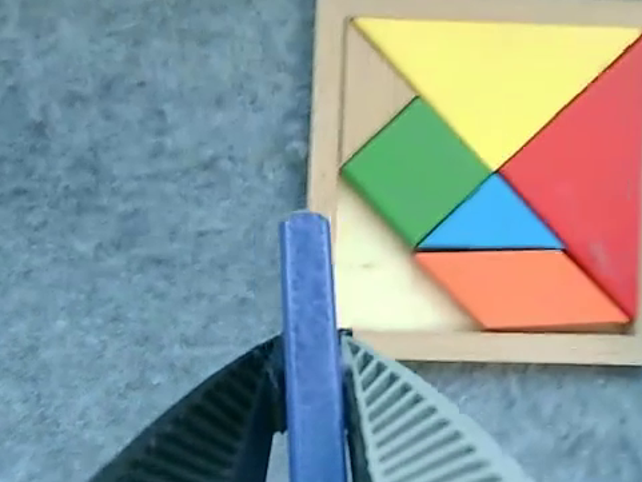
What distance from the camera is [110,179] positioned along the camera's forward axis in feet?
0.669

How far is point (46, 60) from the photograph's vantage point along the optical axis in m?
0.205

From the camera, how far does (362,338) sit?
0.197m

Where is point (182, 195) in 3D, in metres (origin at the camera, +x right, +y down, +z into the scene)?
(-0.047, -0.015, 0.204)

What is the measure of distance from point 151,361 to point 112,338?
0.015 metres

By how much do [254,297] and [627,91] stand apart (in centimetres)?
14.1

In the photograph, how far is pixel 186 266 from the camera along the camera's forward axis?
0.203 m

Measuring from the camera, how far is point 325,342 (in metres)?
0.112

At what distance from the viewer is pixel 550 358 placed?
0.644 feet

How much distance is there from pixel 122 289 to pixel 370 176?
9.0 cm

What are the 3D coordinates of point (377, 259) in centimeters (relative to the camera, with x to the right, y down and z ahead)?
(1.9, 0.6, 20.1)

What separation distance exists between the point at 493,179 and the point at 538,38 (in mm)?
48

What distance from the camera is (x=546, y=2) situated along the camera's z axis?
7.86 inches

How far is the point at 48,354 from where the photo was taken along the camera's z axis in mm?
201

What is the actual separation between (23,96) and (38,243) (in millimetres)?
49

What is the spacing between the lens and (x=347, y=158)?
19.7 cm

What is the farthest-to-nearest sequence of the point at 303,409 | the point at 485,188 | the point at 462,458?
the point at 485,188 → the point at 303,409 → the point at 462,458

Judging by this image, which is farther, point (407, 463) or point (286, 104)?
point (286, 104)

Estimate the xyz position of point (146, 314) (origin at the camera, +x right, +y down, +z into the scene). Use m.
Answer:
(-0.058, 0.025, 0.202)

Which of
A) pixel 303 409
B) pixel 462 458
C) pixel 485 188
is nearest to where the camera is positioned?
pixel 462 458

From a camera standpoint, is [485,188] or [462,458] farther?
[485,188]

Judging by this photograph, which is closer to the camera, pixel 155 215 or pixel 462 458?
pixel 462 458

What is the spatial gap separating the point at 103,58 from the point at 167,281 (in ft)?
0.253
